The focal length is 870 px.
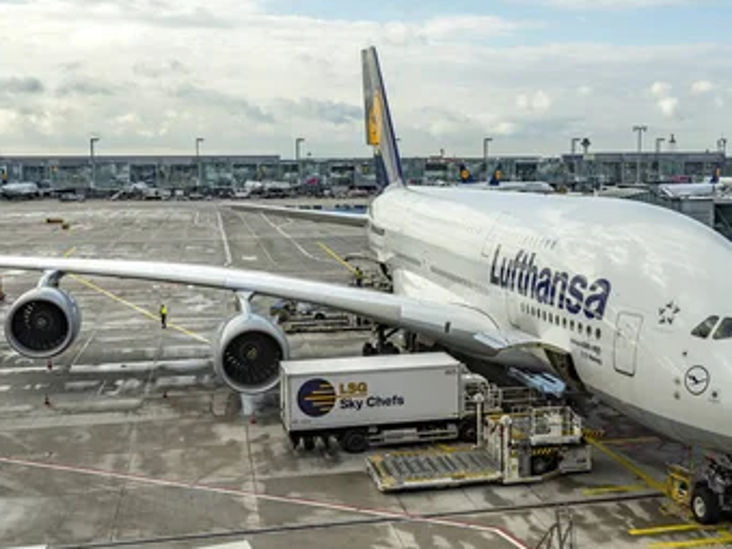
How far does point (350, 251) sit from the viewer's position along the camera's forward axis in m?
73.7

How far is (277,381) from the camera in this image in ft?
80.2

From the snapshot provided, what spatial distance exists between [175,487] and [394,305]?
319 inches

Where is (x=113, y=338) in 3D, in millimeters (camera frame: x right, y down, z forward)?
(-10678, 2704, 37673)

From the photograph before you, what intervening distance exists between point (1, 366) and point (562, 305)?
22215 millimetres

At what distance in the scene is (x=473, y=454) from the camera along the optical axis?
68.2ft

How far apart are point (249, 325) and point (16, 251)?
53.4m

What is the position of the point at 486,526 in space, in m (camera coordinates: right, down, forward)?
(2.42, 5.01, 17.31)

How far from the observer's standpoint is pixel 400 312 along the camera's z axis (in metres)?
24.7

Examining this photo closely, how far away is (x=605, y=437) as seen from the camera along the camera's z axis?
22915 mm

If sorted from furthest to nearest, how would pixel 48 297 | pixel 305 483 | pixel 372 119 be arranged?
1. pixel 372 119
2. pixel 48 297
3. pixel 305 483

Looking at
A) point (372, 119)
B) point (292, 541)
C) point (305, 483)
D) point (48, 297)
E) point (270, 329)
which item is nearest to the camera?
point (292, 541)

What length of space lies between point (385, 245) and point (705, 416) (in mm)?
23699

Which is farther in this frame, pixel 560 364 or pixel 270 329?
pixel 270 329

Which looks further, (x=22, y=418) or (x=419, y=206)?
(x=419, y=206)

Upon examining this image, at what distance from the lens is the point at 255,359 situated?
24523 mm

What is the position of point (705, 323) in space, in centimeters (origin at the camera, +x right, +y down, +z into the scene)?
(613, 88, 1548)

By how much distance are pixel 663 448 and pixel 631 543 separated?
6278mm

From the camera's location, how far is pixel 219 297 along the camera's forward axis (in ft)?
161

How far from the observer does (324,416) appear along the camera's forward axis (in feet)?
70.7

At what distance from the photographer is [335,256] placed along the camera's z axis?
69.3m

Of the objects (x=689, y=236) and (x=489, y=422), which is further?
(x=489, y=422)

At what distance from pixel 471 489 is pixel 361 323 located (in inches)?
778
